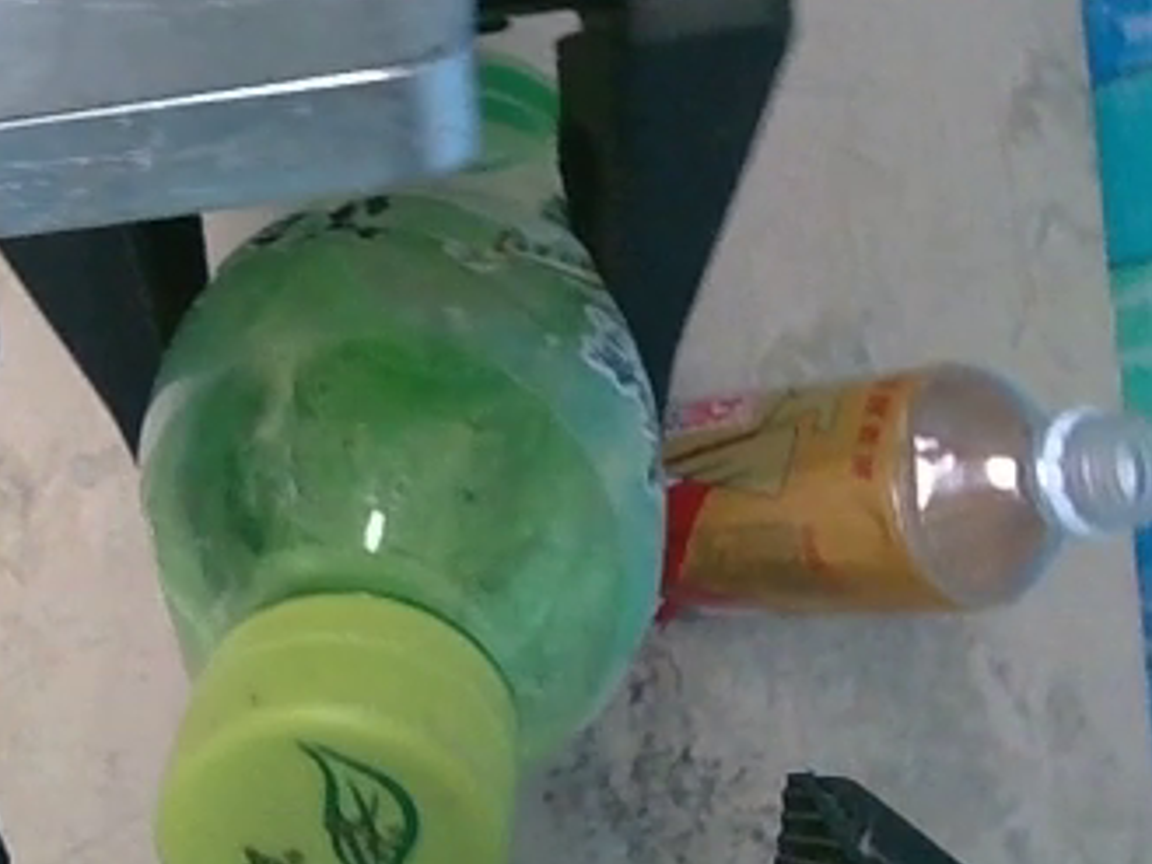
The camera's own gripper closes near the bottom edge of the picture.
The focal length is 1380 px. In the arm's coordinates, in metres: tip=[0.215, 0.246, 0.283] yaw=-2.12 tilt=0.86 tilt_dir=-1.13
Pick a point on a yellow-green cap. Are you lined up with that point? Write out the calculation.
Yellow-green cap: pixel (337, 792)
Spot straight below the gripper: (295, 833)
Offset right in the picture ≈ 0.003 m
Offset up in the picture ≈ 0.003 m
Picture right, in the arm's axes = (cos(yaw), sin(yaw)) = (cos(-2.12), sin(-2.12)) = (-0.522, -0.853)
Picture up, in the arm's axes = (-sin(yaw), cos(yaw)) = (0.853, -0.522)
Move = offset right * picture right + offset up * picture up = 0.003 * (-0.522, -0.853) + 0.003 * (0.853, -0.522) = (0.001, -0.004) m
Target = tip + move = (0.215, 0.246) + (0.001, -0.004) = (0.216, 0.242) m
Length of the move = sqrt(0.001^2 + (-0.004)^2) = 0.004 m
Lined up (within 0.02 m)? 0.004 < 0.02, so yes
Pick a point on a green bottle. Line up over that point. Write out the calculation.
Green bottle: pixel (393, 432)
Spot straight below the gripper: (295, 833)
Offset right in the picture ≈ 0.018 m
Offset up in the picture ≈ 0.036 m
Picture right, in the arm's axes = (cos(yaw), sin(yaw)) = (cos(-2.12), sin(-2.12)) = (-0.522, -0.853)
Picture up, in the arm's axes = (-sin(yaw), cos(yaw)) = (0.853, -0.522)
Move = offset right * picture right + offset up * picture up = 0.018 * (-0.522, -0.853) + 0.036 * (0.853, -0.522) = (0.021, -0.034) m
Target = tip + move = (0.215, 0.246) + (0.021, -0.034) = (0.236, 0.212) m
Length of the move = sqrt(0.021^2 + (-0.034)^2) = 0.040 m
Lined up before the move (within 0.02 m)? 0.040 >= 0.02, so no
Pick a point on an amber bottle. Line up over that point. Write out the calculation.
Amber bottle: pixel (866, 494)
Spot straight below the gripper: (295, 833)
Offset right in the picture ≈ 0.231 m
Offset up in the picture ≈ 0.056 m
Picture right, in the arm's axes = (cos(yaw), sin(yaw)) = (cos(-2.12), sin(-2.12)) = (-0.522, -0.853)
Picture up, in the arm's axes = (-sin(yaw), cos(yaw)) = (0.853, -0.522)
Move = offset right * picture right + offset up * picture up = 0.231 * (-0.522, -0.853) + 0.056 * (0.853, -0.522) = (-0.073, -0.226) m
Target = tip + move = (0.215, 0.246) + (-0.073, -0.226) = (0.142, 0.020) m
Length of the move = sqrt((-0.073)^2 + (-0.226)^2) = 0.237 m
Lined up before the move (within 0.02 m)? 0.237 >= 0.02, so no
